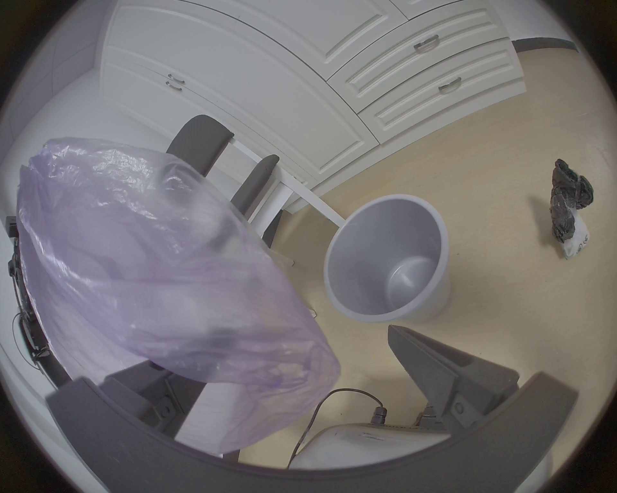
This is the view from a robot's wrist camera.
The spot at [423, 212] is at a depth of 237 millimetres.
Of the spot at [345, 100] and the spot at [372, 329], the one sitting further away is the spot at [345, 100].
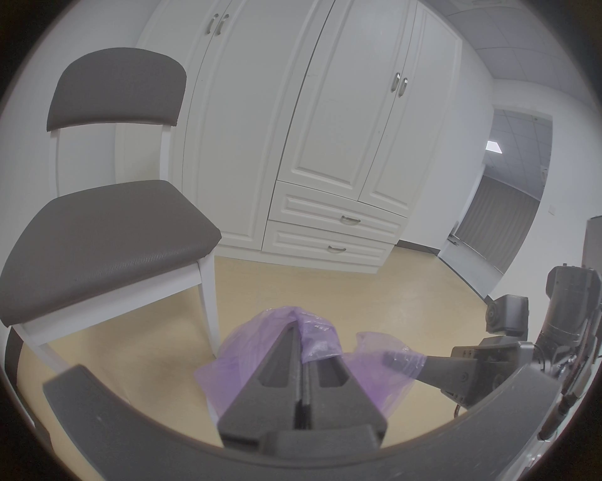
The spot at [223, 295] is at a depth of 615 millimetres.
Of the spot at [213, 354] and the spot at [413, 114], the one sitting further away is the spot at [413, 114].
